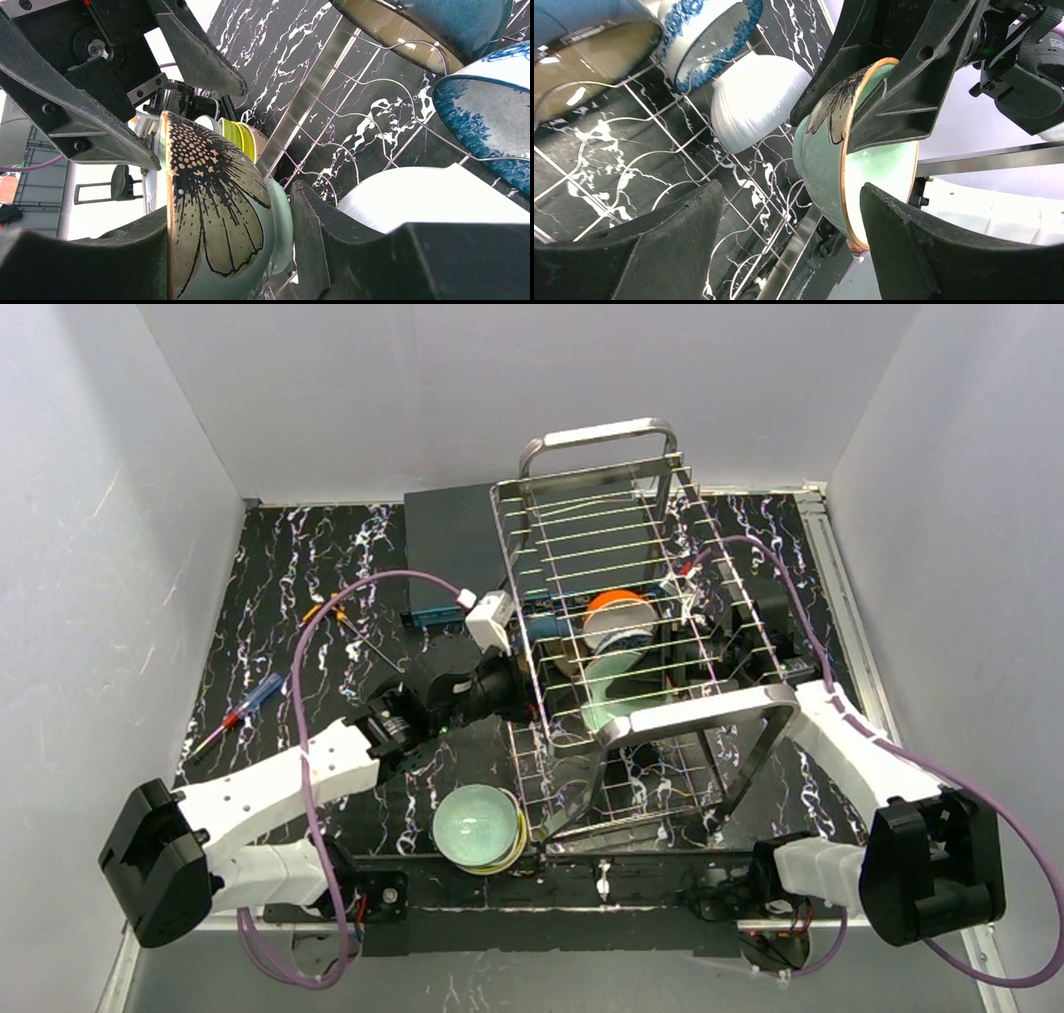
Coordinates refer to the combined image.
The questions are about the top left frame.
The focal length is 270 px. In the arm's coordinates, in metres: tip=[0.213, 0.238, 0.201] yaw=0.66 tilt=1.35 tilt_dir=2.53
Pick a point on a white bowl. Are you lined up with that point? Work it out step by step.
White bowl: at (425, 194)
Where the gripper would land if it went straight down: (407, 208)
Gap right in the image ≈ 0.064 m
Gap up in the image ≈ -0.008 m, after correcting for the viewing angle (in raw pixels, the point is above the landing spot)
Image right, in the arm's axes = (cos(yaw), sin(yaw)) = (cos(0.66), sin(0.66)) = (0.790, 0.613)
Image up, in the arm's axes = (-sin(yaw), cos(yaw)) = (-0.613, 0.790)
Move = gap right × image right + gap up × image up = 0.064 × (0.790, 0.613) + (-0.008) × (-0.613, 0.790) = (0.055, 0.033) m
Target = tip + move = (0.213, 0.238) + (0.055, 0.033) = (0.268, 0.271) m
Length of the move = √(0.055² + 0.033²) = 0.064 m
Lined up (within 0.02 m)? 0.064 ≥ 0.02, so no
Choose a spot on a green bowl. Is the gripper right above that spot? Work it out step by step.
Green bowl: at (213, 188)
Where the gripper would land if it went straight down: (407, 208)
Gap right in the image ≈ 0.034 m, after correcting for the viewing angle (in raw pixels, the point is left of the landing spot)
Gap up in the image ≈ -0.012 m, after correcting for the viewing angle (in raw pixels, the point is above the landing spot)
Image right, in the arm's axes = (cos(yaw), sin(yaw)) = (cos(0.66), sin(0.66)) = (0.790, 0.613)
Image up, in the arm's axes = (-sin(yaw), cos(yaw)) = (-0.613, 0.790)
Move = gap right × image right + gap up × image up = 0.034 × (0.790, 0.613) + (-0.012) × (-0.613, 0.790) = (0.034, 0.011) m
Target = tip + move = (0.213, 0.238) + (0.034, 0.011) = (0.247, 0.249) m
Length of the move = √(0.034² + 0.011²) = 0.036 m
Lined up (within 0.02 m)? 0.036 ≥ 0.02, so no
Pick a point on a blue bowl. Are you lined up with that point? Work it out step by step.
Blue bowl: at (481, 106)
Where the gripper would land if it went straight down: (407, 208)
Gap right in the image ≈ 0.088 m
Gap up in the image ≈ 0.048 m
Image right, in the arm's axes = (cos(yaw), sin(yaw)) = (cos(0.66), sin(0.66)) = (0.790, 0.613)
Image up, in the arm's axes = (-sin(yaw), cos(yaw)) = (-0.613, 0.790)
Move = gap right × image right + gap up × image up = 0.088 × (0.790, 0.613) + 0.048 × (-0.613, 0.790) = (0.040, 0.092) m
Target = tip + move = (0.213, 0.238) + (0.040, 0.092) = (0.253, 0.330) m
Length of the move = √(0.040² + 0.092²) = 0.100 m
Lined up (within 0.02 m)? 0.100 ≥ 0.02, so no
